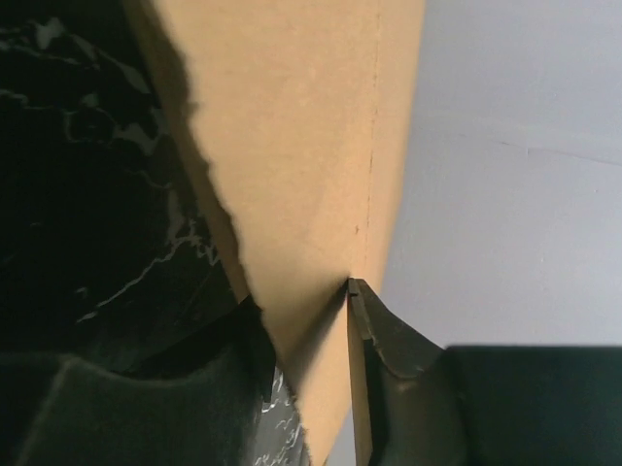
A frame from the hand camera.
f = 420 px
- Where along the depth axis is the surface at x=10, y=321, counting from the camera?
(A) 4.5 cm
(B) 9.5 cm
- B
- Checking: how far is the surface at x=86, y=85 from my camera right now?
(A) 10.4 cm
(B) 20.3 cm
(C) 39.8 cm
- A
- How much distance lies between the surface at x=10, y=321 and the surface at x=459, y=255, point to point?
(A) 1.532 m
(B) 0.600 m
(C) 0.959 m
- B
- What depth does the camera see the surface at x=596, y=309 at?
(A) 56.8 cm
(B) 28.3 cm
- A
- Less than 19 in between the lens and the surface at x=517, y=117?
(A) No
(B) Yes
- A
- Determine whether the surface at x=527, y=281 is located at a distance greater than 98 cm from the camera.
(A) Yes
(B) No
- B
